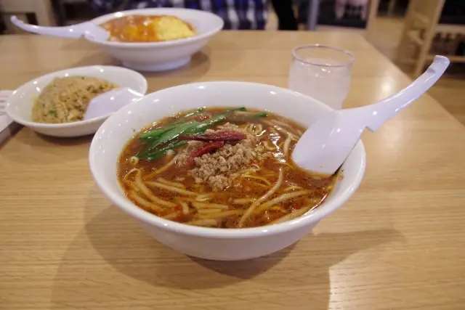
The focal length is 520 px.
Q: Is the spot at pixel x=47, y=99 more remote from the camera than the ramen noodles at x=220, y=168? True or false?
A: True
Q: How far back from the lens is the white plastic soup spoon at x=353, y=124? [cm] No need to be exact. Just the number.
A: 39
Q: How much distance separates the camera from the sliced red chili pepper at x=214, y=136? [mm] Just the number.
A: 425
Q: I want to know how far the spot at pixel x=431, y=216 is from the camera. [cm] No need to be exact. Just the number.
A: 42
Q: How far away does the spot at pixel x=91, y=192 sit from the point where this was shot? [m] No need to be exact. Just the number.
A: 0.44
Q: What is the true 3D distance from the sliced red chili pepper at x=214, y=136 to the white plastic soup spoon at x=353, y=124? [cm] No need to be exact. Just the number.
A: 11
